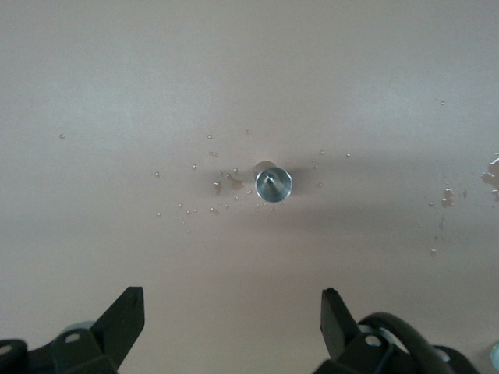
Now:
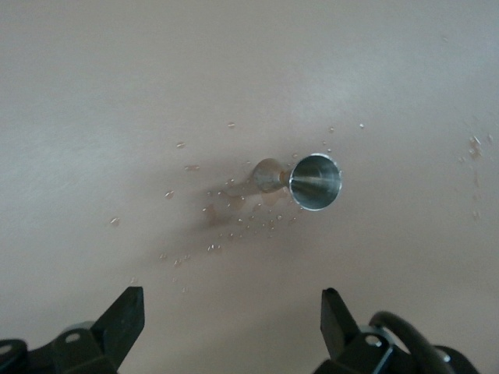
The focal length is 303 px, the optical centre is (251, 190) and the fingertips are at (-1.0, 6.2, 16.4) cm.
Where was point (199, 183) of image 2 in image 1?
[216, 165]
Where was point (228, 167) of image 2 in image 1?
[238, 159]
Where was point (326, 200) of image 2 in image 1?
[279, 199]
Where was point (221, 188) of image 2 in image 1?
[229, 172]
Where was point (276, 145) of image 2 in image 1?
[276, 153]
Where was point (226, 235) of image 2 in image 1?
[224, 205]
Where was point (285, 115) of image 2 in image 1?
[288, 134]
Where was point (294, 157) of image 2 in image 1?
[286, 165]
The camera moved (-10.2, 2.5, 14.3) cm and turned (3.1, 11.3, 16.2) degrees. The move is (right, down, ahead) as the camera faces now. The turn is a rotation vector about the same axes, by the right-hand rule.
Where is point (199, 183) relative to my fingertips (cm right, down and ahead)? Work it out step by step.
Match in image 1: (216, 165)
Lens distortion: small
Without the rotation = (216, 165) rotated by (-3.1, -11.3, -16.2) degrees = (151, 200)
Parallax in x = 151 - 199 = -48 px
Pixels from centre = 151 - 251 = -100 px
Depth = (focal length × move right - pixels from centre × move ahead) / parallax = (303 × (-10.2) - (-100) × 14.3) / (-48) = (-3090.6 - (-1430)) / (-48) = -1660.6 / (-48) = 34.6 cm
Right of the camera = (x - centre x) × depth / focal length = (199 - 251) × 34.6 / 303 = -5.9 cm
Down from the camera = (y - centre y) × depth / focal length = (183 - 190) × 34.6 / 303 = -0.8 cm
From the fingertips = (right, down, depth) - fingertips = (-5.9, -0.8, 34.6) - (-1.0, 6.2, 16.4) = (-4.9, -7.0, 18.2) cm
Between the fingers? no
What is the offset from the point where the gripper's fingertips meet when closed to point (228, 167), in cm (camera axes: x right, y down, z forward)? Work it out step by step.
Match in image 1: (238, 159)
Lens distortion: small
Without the rotation = (238, 159) rotated by (-3.1, -11.3, -16.2) degrees = (172, 188)
Parallax in x = 172 - 228 = -56 px
Pixels from centre = 172 - 251 = -79 px
Depth = (focal length × move right - pixels from centre × move ahead) / parallax = (303 × (-10.2) - (-79) × 14.3) / (-56) = (-3090.6 - (-1129.7)) / (-56) = -1960.9 / (-56) = 35.0 cm
Right of the camera = (x - centre x) × depth / focal length = (228 - 251) × 35.0 / 303 = -2.7 cm
Down from the camera = (y - centre y) × depth / focal length = (167 - 190) × 35.0 / 303 = -2.7 cm
From the fingertips = (right, down, depth) - fingertips = (-2.7, -2.7, 35.0) - (-1.0, 6.2, 16.4) = (-1.7, -8.9, 18.6) cm
Between the fingers? no
